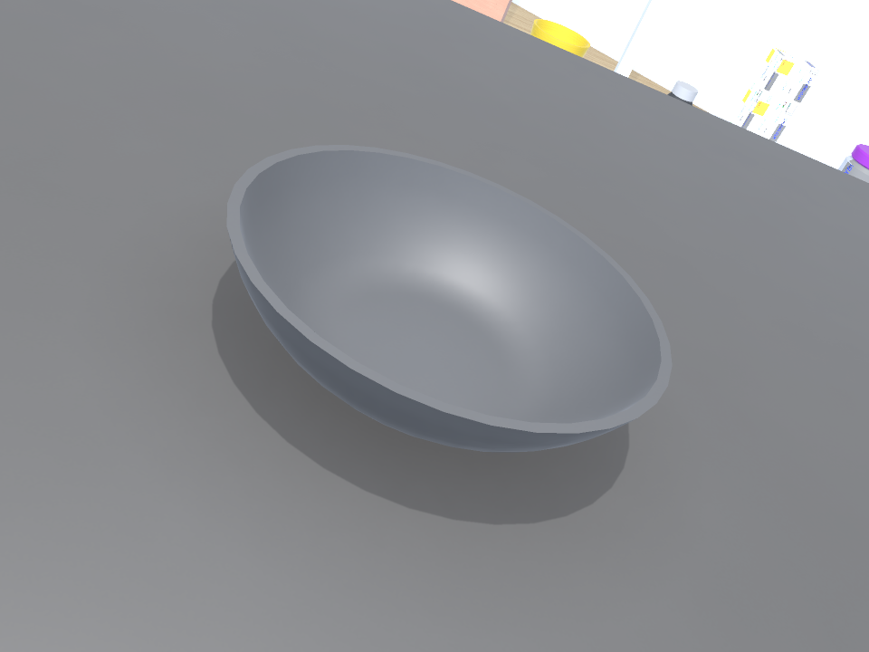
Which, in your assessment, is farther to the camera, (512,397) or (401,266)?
(401,266)

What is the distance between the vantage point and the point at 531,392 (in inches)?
9.91

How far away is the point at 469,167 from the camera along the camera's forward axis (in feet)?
1.210

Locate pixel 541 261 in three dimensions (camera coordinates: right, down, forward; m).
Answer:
(0.032, -0.019, 0.280)

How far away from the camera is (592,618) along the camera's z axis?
200mm

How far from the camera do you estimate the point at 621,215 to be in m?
0.385

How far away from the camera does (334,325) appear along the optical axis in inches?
9.61

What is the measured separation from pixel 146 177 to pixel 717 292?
0.701ft

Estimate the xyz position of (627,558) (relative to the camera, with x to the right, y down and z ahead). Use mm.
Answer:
(46, 55, 219)

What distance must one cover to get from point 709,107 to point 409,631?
357.2cm

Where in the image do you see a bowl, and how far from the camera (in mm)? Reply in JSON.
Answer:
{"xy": [444, 300], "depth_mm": 274}

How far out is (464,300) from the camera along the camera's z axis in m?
0.277

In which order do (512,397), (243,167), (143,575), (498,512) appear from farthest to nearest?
(243,167), (512,397), (498,512), (143,575)

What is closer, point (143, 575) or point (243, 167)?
point (143, 575)

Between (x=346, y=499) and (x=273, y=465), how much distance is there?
0.057 ft

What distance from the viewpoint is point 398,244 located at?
0.910 feet

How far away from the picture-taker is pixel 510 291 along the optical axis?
0.914ft

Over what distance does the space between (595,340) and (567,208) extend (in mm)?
122
